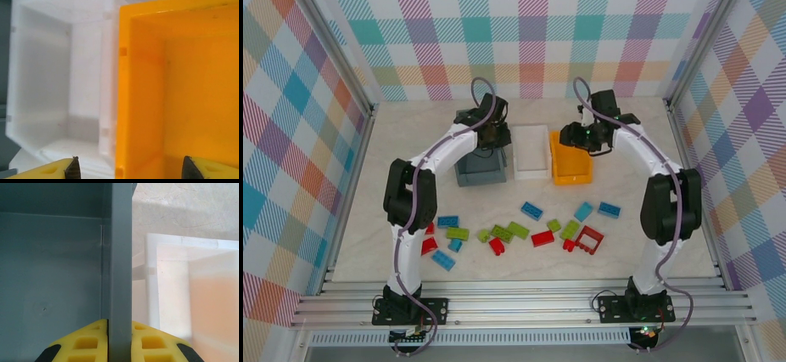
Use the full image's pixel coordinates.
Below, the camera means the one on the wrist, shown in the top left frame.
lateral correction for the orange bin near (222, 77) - Right.
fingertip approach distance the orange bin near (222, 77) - 0.119 metres.
